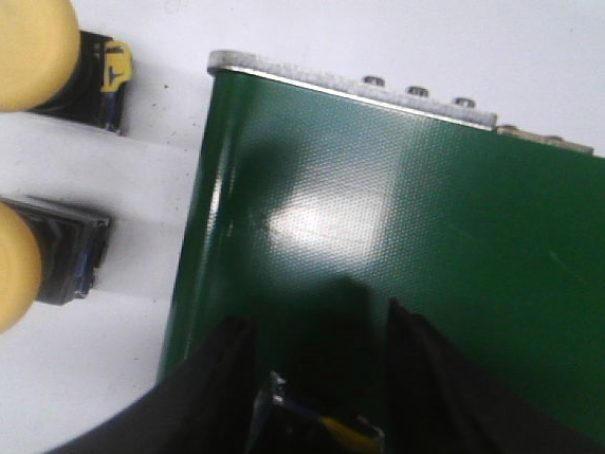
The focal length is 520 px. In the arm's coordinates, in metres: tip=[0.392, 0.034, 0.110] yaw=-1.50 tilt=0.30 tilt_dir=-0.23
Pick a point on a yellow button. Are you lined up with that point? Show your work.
Yellow button: pixel (10, 251)
Spot straight below the gripper: (306, 343)
Offset right in the image ≈ -0.074 m
Offset up in the image ≈ 0.024 m
Image right, in the arm's axes = (cos(yaw), sin(yaw)) = (cos(-1.50), sin(-1.50)) = (0.071, -0.997)
Image up, in the arm's axes = (-sin(yaw), cos(yaw)) = (0.997, 0.071)
Move = offset right × image right + offset up × image up = -0.074 × (0.071, -0.997) + 0.024 × (0.997, 0.071) = (0.019, 0.075) m
New position = tip + move = (0.392, 0.034) + (0.019, 0.075) = (0.411, 0.109) m
Distance to move = √(0.019² + 0.075²) = 0.077 m
Lined up (within 0.02 m)? 0.077 ≥ 0.02, so no
